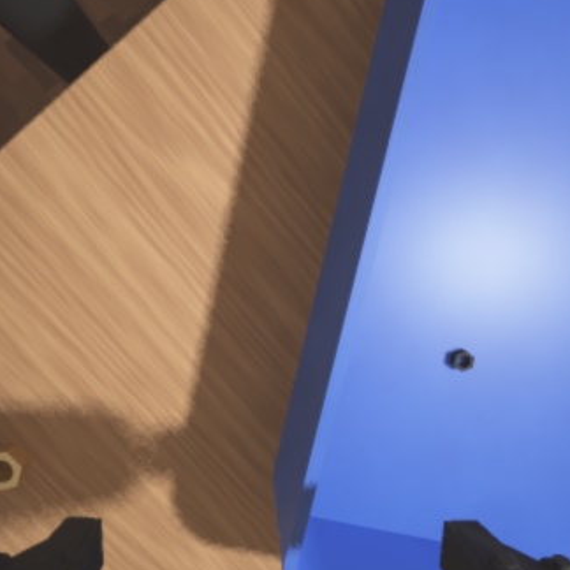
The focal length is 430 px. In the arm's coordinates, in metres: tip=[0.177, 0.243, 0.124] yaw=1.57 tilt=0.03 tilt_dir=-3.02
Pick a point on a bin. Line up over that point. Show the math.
Bin: at (516, 277)
Going straight down, the gripper lands at: (262, 418)
Offset right in the image ≈ 0.125 m
Offset up in the image ≈ 0.076 m
Image right, in the arm's axes = (cos(yaw), sin(yaw)) = (cos(1.57), sin(1.57)) = (0.001, 1.000)
Image up, in the arm's axes = (-sin(yaw), cos(yaw)) = (-1.000, 0.001)
Move = offset right * image right + offset up * image up = 0.125 * (0.001, 1.000) + 0.076 * (-1.000, 0.001) = (-0.076, 0.125) m
Target = tip + move = (0.177, 0.243) + (-0.076, 0.125) = (0.101, 0.368) m
Length of the move = sqrt((-0.076)^2 + 0.125^2) = 0.146 m
Lined up to begin with (within 0.02 m)? 0.146 >= 0.02, so no
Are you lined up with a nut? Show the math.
Nut: at (467, 363)
Going straight down, the gripper lands at: (262, 418)
Offset right in the image ≈ 0.102 m
Offset up in the image ≈ 0.033 m
Image right, in the arm's axes = (cos(yaw), sin(yaw)) = (cos(1.57), sin(1.57)) = (0.001, 1.000)
Image up, in the arm's axes = (-sin(yaw), cos(yaw)) = (-1.000, 0.001)
Move = offset right * image right + offset up * image up = 0.102 * (0.001, 1.000) + 0.033 * (-1.000, 0.001) = (-0.033, 0.102) m
Target = tip + move = (0.177, 0.243) + (-0.033, 0.102) = (0.144, 0.345) m
Length of the move = sqrt((-0.033)^2 + 0.102^2) = 0.107 m
Lined up (within 0.02 m)? 0.107 >= 0.02, so no
